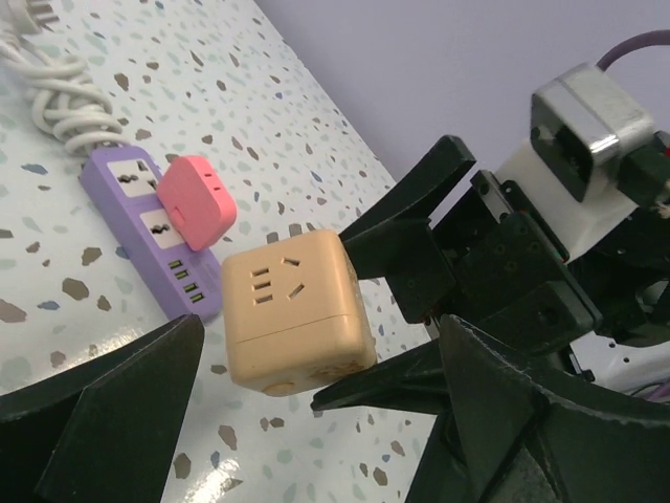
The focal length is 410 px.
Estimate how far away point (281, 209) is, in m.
0.488
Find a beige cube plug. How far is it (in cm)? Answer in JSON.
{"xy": [298, 334], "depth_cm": 15.9}
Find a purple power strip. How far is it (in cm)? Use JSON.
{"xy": [119, 177], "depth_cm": 32.2}
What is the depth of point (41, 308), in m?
0.268
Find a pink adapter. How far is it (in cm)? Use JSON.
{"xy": [201, 209], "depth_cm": 30.9}
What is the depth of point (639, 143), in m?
0.144
